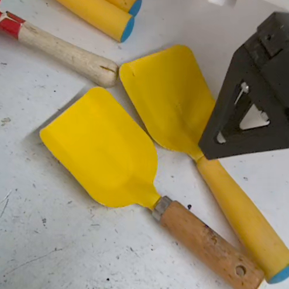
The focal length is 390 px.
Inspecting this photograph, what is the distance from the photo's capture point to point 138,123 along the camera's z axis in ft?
1.122

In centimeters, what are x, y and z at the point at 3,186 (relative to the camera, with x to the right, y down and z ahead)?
(-10.7, 3.0, 29.9)

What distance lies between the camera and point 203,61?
1.271 ft

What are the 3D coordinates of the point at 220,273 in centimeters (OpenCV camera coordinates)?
(5.3, 8.3, 26.9)

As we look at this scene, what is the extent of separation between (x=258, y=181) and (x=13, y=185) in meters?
0.200

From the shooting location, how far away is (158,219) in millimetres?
295

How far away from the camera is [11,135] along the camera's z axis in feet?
1.049

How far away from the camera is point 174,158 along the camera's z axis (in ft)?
1.092

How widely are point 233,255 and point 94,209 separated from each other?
0.108 metres

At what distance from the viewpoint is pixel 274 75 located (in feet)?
0.771

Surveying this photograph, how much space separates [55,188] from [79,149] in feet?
0.111

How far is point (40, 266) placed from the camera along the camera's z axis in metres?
0.275

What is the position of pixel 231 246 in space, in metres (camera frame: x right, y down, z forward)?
(0.061, 0.068, 0.274)

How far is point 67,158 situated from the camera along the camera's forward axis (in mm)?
300

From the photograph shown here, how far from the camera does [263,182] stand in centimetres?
33.4
